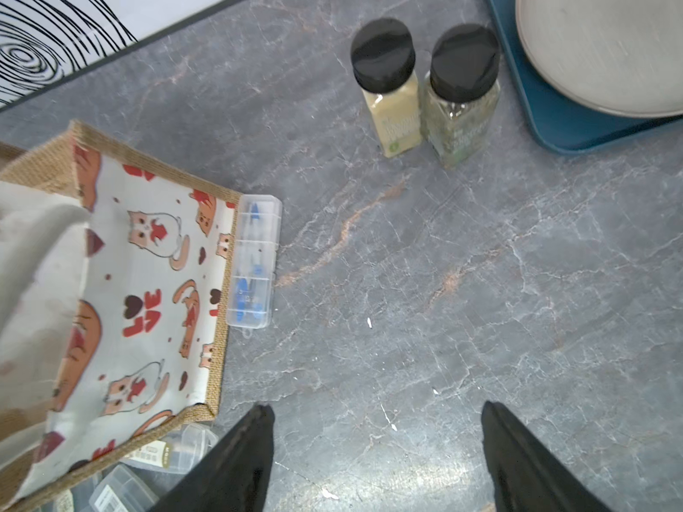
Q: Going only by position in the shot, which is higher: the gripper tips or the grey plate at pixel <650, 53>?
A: the grey plate at pixel <650, 53>
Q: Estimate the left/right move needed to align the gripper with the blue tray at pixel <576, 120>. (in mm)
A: 172 to the right
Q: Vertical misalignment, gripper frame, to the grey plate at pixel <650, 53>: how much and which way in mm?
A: 122 up
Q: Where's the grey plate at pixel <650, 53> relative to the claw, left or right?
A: right
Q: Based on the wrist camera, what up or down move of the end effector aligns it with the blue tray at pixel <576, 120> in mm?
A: 74 up
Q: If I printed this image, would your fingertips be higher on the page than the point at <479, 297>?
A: no
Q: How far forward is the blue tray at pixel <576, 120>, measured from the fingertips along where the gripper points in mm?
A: 215
